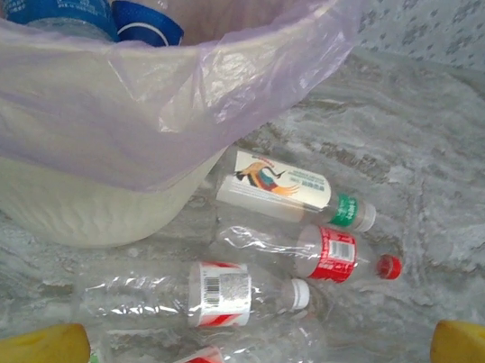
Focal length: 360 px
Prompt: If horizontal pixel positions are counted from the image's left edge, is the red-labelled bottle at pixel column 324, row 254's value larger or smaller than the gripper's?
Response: larger

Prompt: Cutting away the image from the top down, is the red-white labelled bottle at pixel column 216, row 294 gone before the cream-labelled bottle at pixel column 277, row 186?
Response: no

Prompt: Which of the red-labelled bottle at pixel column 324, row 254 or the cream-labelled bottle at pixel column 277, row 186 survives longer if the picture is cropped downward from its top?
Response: the red-labelled bottle

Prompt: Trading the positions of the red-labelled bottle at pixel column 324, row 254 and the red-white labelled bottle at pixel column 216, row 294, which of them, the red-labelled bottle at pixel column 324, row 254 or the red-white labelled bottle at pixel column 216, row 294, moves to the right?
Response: the red-white labelled bottle

